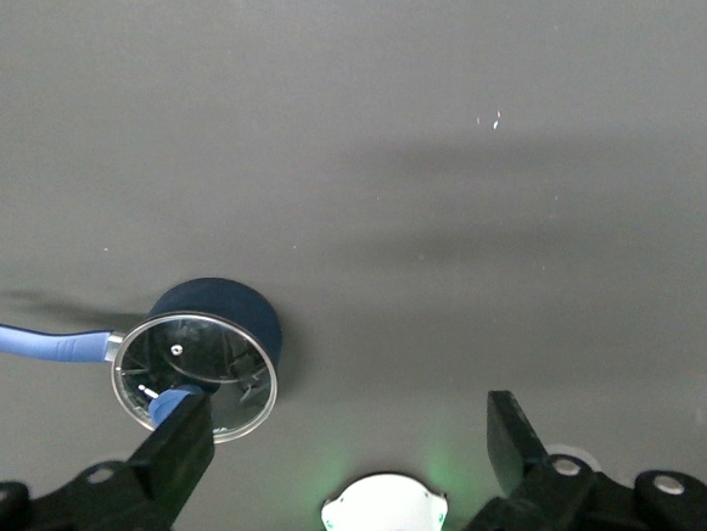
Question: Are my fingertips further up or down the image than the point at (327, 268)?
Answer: In the image, the fingertips appear further down.

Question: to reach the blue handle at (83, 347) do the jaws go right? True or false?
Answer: false

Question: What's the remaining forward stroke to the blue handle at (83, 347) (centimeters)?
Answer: About 31.2 centimeters along the axis.

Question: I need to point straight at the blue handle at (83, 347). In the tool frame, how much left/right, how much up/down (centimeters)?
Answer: Move 29.7 centimeters left and 7.2 centimeters down.

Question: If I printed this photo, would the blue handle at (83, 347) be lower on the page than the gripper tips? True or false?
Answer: False.

